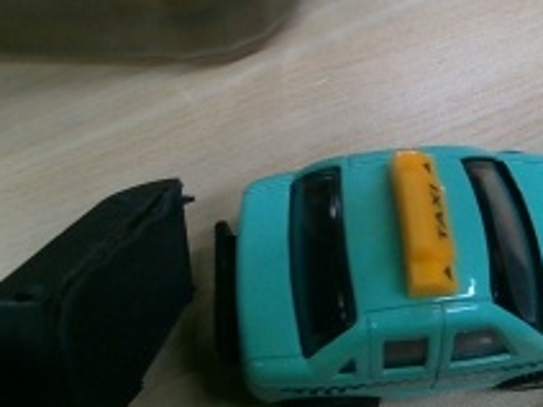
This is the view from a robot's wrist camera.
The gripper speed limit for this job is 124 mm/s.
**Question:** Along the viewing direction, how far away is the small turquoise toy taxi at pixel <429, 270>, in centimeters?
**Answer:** 7.0 cm

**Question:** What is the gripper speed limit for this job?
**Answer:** 124 mm/s

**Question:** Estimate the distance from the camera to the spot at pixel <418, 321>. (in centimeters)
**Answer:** 7.1 cm

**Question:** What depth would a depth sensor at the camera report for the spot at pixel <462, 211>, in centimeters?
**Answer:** 7.5 cm

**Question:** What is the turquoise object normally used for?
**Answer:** Playing with, as a toy

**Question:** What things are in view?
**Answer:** A toy taxi, a black gripper part, a brownish object with a rounded corner and a wood-grain surface.

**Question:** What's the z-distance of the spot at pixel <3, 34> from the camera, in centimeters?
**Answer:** 14.6 cm

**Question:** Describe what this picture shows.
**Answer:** A turquoise toy taxi with an orange roof sign sits on a pale wood-grain surface, with a black gripper part to its left and the edge of a brownish object at the top.

